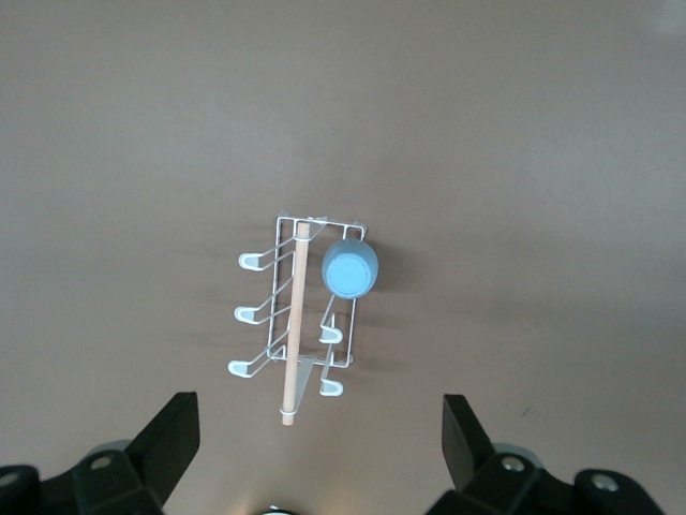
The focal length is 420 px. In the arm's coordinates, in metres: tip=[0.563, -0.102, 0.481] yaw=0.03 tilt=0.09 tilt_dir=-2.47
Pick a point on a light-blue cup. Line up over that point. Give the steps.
Light-blue cup: pixel (351, 262)
Spot straight below the gripper: (358, 275)
Error right in the image ~ -0.009 m
Error up in the image ~ 0.015 m
Image right, in the arm's axes = (cos(yaw), sin(yaw)) = (cos(0.03), sin(0.03)) = (1.000, 0.030)
Image up, in the arm's axes = (-sin(yaw), cos(yaw)) = (-0.030, 1.000)
Move = error right * image right + error up * image up = -0.009 * (1.000, 0.030) + 0.015 * (-0.030, 1.000) = (-0.009, 0.015) m
New position = tip + move = (0.563, -0.102) + (-0.009, 0.015) = (0.554, -0.087) m
Length of the move = sqrt((-0.009)**2 + 0.015**2) = 0.017 m
Lined up before moving (within 0.02 m)? 0.017 < 0.02, so yes
